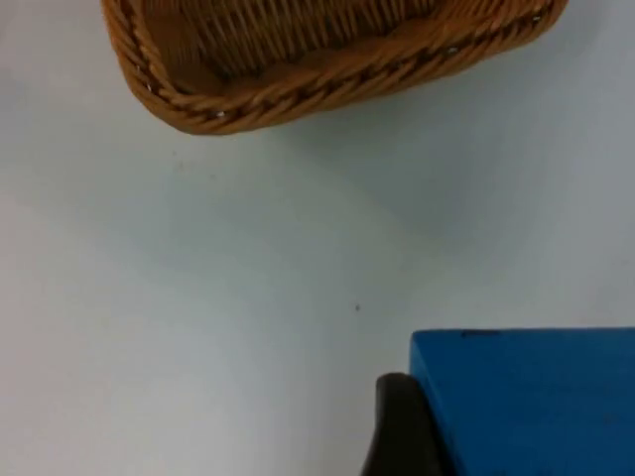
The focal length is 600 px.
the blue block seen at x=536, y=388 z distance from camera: 100 millimetres
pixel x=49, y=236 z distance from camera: 288 millimetres
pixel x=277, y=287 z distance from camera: 304 millimetres
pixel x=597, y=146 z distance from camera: 323 millimetres
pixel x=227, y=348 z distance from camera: 302 millimetres
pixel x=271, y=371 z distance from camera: 306 millimetres
